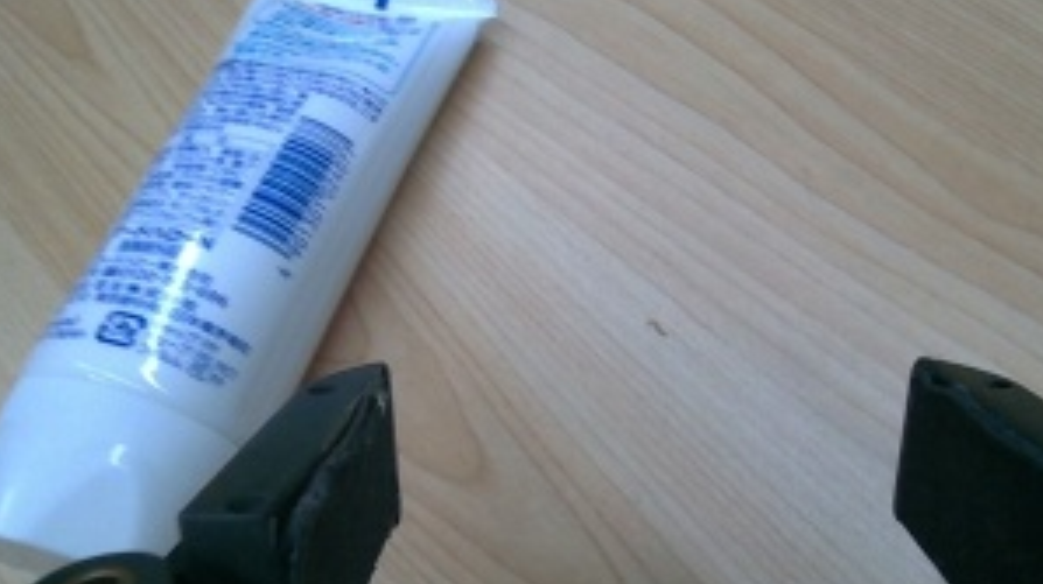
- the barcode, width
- 1.1cm
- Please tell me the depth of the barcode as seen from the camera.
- 13.8cm
